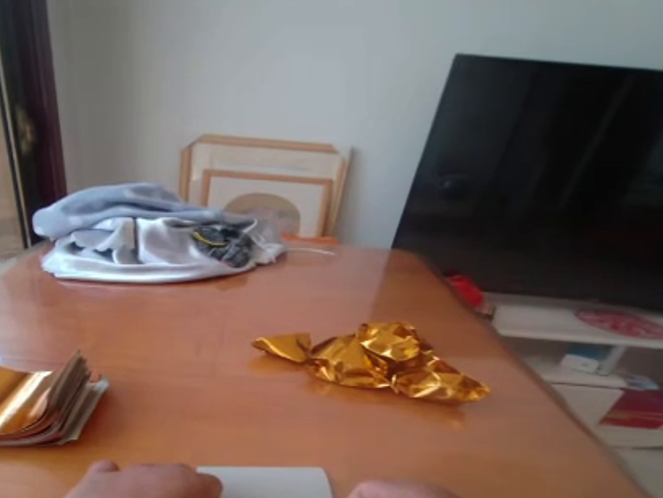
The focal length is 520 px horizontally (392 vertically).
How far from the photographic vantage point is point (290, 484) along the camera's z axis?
359mm

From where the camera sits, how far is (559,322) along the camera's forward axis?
1554 millimetres

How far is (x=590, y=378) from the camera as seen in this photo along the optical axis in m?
1.600

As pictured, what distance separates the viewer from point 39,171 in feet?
4.330

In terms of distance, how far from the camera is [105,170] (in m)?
1.581

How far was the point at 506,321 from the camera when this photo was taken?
4.949 ft

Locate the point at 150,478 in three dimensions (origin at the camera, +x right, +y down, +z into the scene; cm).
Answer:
(-10.6, 17.8, 26.2)

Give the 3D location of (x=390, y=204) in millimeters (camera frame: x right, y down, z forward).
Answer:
(146, -146, 1556)

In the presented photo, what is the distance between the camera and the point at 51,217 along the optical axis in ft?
3.134

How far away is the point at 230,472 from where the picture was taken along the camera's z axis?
358 millimetres

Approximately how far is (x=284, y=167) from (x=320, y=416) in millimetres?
1304

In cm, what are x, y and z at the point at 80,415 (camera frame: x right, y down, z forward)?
(-22.3, 19.2, 40.2)

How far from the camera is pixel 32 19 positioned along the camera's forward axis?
124.9cm
